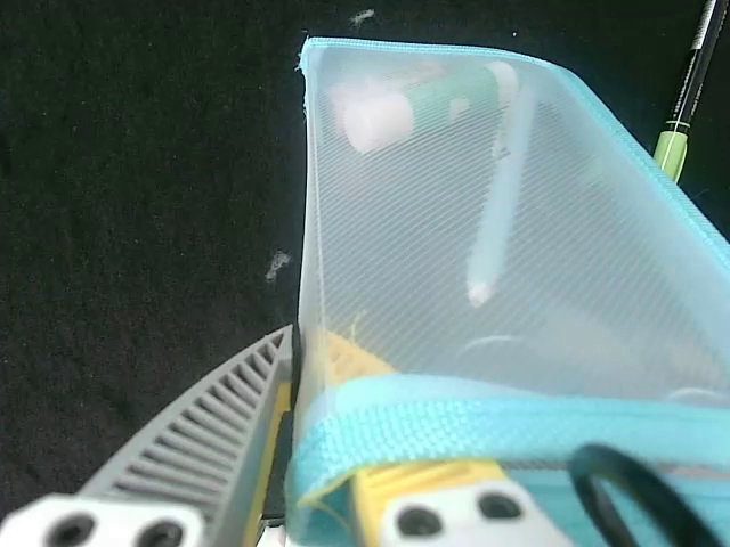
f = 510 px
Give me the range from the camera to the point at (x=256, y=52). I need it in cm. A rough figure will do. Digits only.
28

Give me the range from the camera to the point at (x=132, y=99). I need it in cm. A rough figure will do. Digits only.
29

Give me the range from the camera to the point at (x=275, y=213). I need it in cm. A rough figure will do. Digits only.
28

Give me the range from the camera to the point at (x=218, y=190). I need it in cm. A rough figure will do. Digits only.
29

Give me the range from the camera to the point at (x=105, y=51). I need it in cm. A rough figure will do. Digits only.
28

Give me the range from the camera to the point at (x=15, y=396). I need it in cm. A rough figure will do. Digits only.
28

